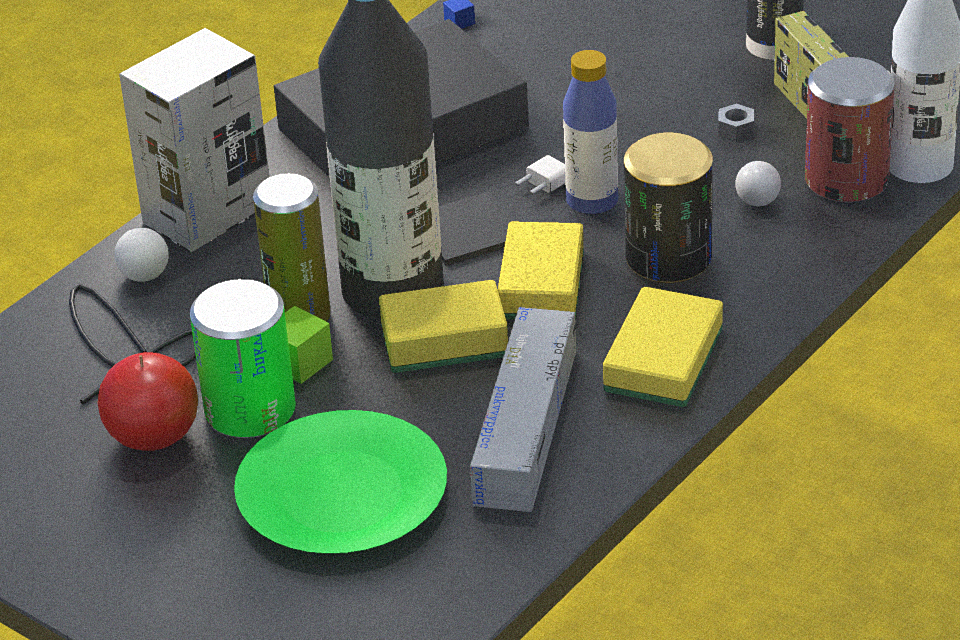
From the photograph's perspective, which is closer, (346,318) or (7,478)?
(7,478)

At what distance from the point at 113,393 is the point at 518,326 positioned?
33.1 centimetres

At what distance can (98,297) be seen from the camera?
7.507ft

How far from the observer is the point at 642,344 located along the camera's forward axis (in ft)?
7.094

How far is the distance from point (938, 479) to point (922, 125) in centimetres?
115.4

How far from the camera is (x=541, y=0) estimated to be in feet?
8.649

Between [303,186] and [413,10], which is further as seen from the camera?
[413,10]

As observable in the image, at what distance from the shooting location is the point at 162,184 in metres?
2.315

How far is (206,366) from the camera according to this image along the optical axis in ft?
6.896

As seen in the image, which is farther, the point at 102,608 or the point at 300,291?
the point at 300,291

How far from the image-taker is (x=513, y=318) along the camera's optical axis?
2.241 meters

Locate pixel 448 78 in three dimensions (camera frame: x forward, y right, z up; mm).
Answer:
(2445, -29, 221)

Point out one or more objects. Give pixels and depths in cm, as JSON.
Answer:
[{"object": "charger", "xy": [544, 175], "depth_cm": 237.4}]

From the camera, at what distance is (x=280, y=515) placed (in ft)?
6.743

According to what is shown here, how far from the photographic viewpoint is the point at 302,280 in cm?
220.2

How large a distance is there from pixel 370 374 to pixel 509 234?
0.615ft

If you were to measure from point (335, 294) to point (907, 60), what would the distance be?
53.1 centimetres

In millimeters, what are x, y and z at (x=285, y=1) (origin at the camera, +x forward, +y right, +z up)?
(4384, -320, 523)
